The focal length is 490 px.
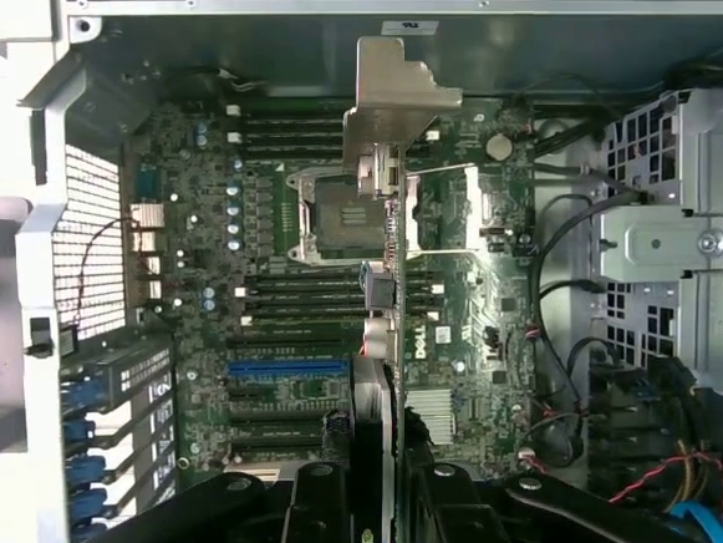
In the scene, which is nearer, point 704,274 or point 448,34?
point 448,34

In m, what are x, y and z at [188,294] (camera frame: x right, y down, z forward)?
(-0.134, 0.018, 0.376)

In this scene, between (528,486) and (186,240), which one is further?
(186,240)

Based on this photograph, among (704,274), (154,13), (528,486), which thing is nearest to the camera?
(528,486)

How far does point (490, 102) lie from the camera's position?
384mm

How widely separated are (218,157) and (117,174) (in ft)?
0.24

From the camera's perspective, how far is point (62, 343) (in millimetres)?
234

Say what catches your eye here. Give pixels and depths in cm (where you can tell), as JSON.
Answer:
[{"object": "gpu", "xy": [388, 304]}, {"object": "CPU socket", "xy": [330, 211], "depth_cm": 37.9}, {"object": "drive cage", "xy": [677, 243], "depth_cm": 31.3}]

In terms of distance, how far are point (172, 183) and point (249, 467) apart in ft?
0.75

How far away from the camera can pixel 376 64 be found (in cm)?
12.0

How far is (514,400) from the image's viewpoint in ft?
1.29

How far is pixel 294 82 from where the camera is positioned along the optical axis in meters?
0.36

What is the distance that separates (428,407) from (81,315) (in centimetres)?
25.3

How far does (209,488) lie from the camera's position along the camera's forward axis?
9.4 centimetres

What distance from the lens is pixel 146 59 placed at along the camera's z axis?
0.30m

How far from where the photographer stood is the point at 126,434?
0.953 feet

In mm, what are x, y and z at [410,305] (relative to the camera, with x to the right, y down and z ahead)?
(38, 27, 383)

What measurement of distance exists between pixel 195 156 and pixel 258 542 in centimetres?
33.3
